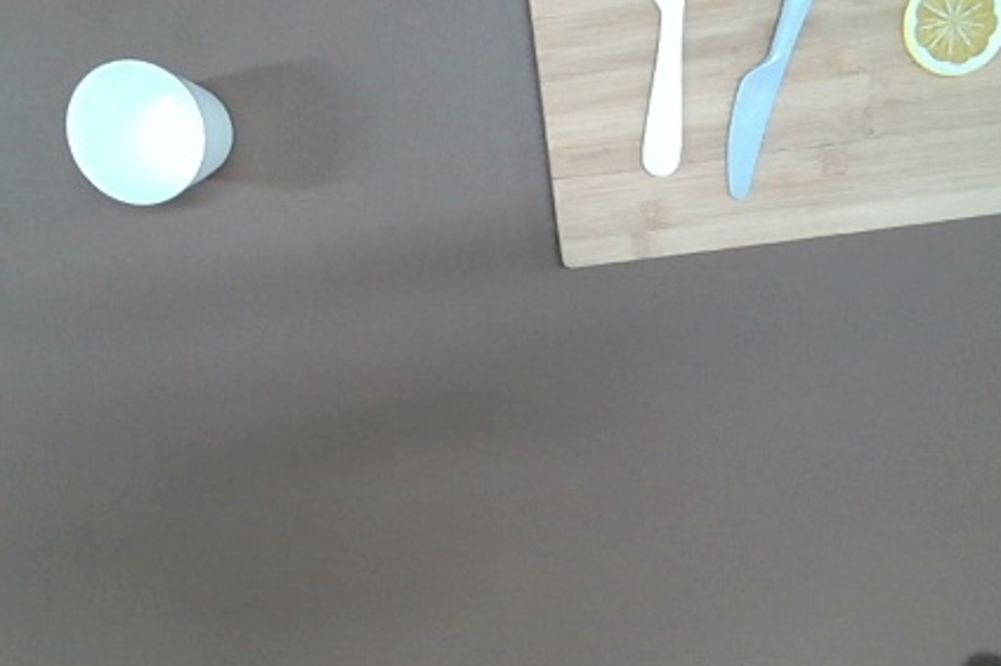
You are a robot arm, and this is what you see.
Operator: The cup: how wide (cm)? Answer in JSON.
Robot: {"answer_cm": 8}
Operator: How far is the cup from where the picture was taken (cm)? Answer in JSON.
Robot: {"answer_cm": 50}
